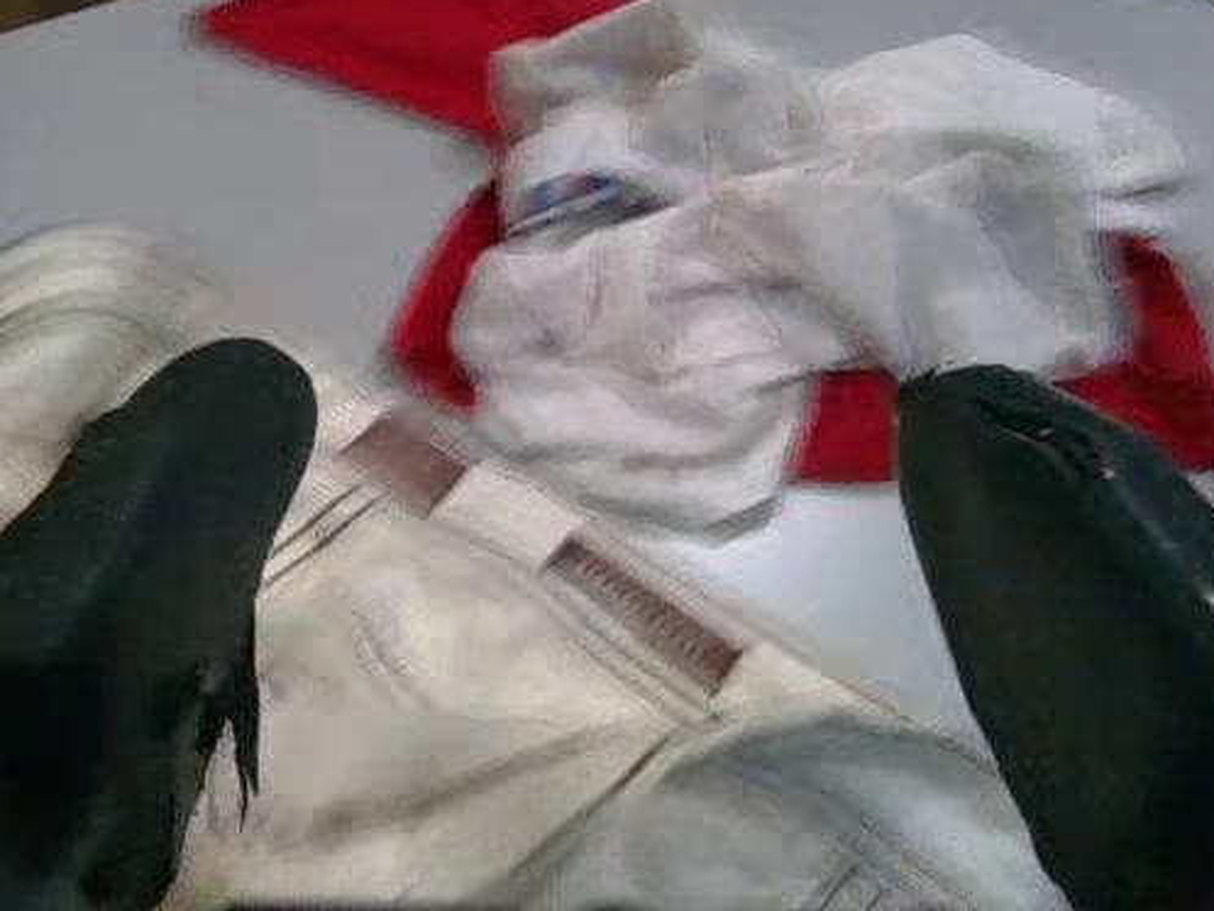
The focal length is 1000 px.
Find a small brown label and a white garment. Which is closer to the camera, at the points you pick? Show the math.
Small brown label: at (631, 599), depth ≈ 28.3 cm
White garment: at (890, 208), depth ≈ 33.3 cm
Comparison: 28.3 < 33.3
Closer to the camera: small brown label
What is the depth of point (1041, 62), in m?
0.534
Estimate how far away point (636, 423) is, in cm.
32.3
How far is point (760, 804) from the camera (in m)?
0.219
